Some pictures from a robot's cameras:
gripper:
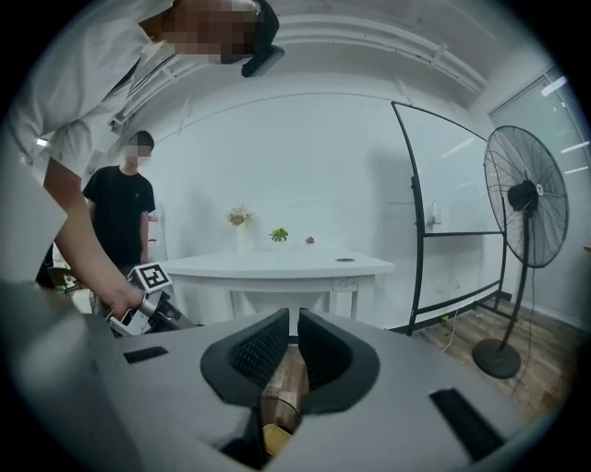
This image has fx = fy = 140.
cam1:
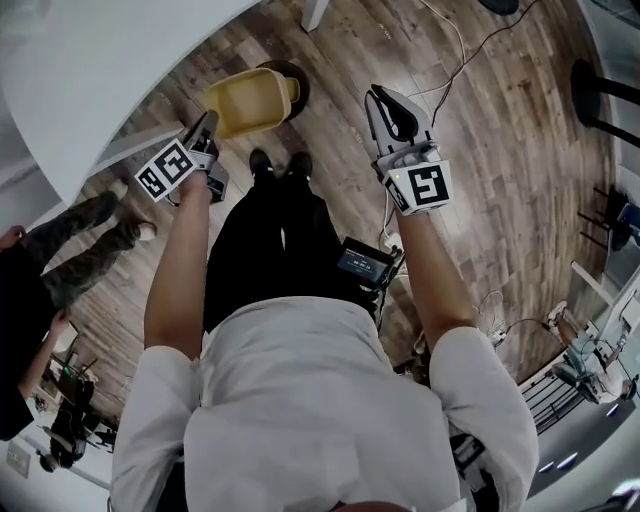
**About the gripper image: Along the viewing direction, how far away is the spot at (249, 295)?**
approximately 40.0 inches

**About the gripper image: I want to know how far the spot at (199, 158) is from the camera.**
approximately 40.7 inches

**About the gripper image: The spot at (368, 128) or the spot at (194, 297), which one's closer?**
the spot at (368, 128)

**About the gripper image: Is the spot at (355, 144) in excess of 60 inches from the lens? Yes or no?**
no

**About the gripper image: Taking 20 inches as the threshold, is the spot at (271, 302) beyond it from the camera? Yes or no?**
yes

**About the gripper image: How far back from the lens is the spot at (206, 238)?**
approximately 40.4 inches

